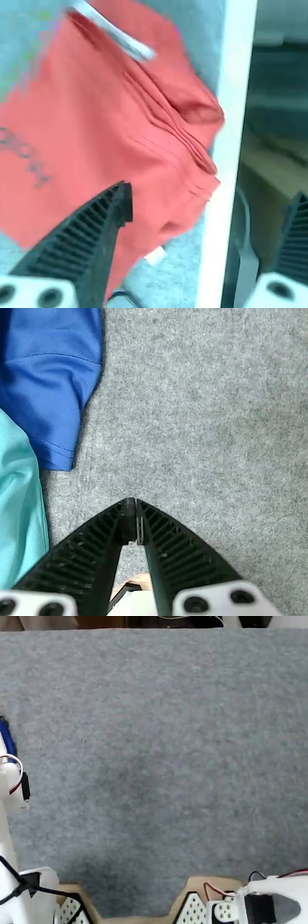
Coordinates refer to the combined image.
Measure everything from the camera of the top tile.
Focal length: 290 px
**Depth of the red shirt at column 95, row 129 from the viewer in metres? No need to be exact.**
The red shirt at column 95, row 129 appears at a camera distance of 0.21 meters.

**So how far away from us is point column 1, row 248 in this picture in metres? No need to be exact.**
Point column 1, row 248 lies at roughly 0.23 meters from the camera.

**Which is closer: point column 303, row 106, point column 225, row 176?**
Depth-wise, of point column 303, row 106 and point column 225, row 176, the nearer is point column 225, row 176.

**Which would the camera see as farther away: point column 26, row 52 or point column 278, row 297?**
As for point column 26, row 52 and point column 278, row 297, the farther away is point column 26, row 52.

